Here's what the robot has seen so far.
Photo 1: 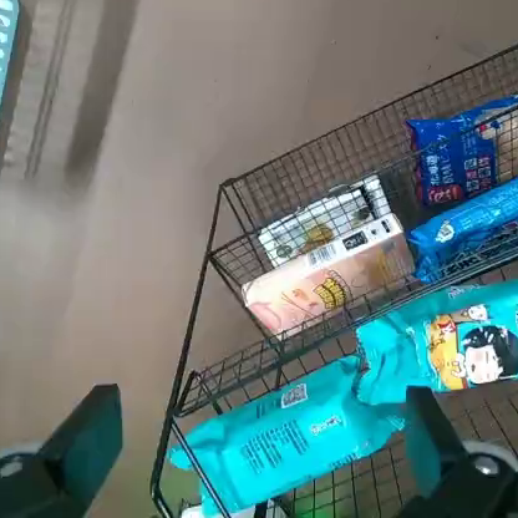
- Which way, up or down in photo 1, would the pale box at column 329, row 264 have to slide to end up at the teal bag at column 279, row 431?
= down
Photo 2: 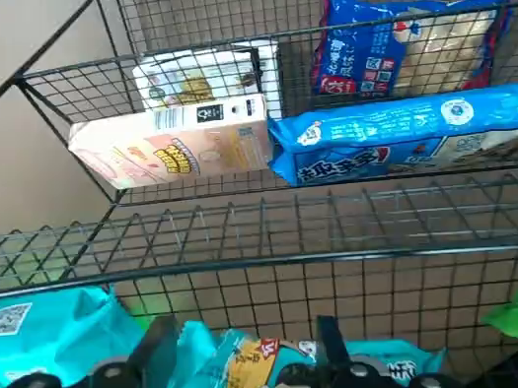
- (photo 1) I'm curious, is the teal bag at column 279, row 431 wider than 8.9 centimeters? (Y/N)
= N.
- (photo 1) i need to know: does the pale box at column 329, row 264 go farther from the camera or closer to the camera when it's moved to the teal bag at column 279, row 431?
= closer
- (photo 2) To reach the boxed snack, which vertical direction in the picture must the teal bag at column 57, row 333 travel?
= up
